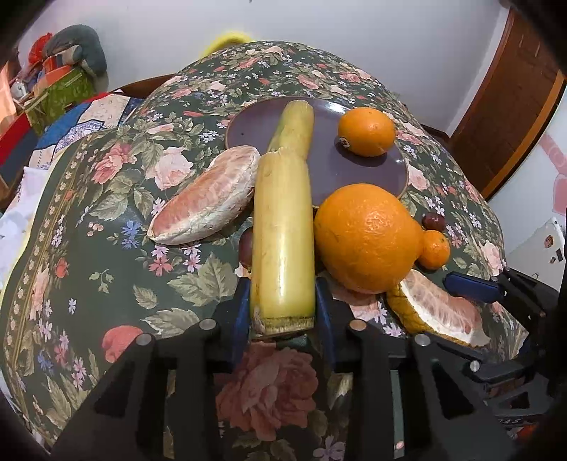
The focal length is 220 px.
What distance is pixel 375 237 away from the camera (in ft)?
0.321

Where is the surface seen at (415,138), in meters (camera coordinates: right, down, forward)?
(0.228, -0.157, 0.306)

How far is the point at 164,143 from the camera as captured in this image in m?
0.177

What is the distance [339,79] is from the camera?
1.358 ft

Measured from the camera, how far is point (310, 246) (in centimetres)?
11.2

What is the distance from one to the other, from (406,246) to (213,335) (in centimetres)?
9.9

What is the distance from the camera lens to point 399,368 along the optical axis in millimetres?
62

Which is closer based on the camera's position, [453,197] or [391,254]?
[391,254]

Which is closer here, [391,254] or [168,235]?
[391,254]

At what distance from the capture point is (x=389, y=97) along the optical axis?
17.50 inches

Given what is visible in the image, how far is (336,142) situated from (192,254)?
0.194 meters

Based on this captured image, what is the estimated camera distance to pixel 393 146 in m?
0.226

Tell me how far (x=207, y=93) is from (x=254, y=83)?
8.5cm

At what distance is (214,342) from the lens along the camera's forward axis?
7.0cm

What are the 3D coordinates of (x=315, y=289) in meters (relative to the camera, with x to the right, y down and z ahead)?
(0.015, 0.030, 0.106)

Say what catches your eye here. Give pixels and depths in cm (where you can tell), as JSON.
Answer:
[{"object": "yellow stalk", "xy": [284, 248], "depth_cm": 10.4}, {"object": "flowered tabletop", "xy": [89, 220]}]

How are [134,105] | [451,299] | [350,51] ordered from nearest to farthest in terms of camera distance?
1. [451,299]
2. [134,105]
3. [350,51]
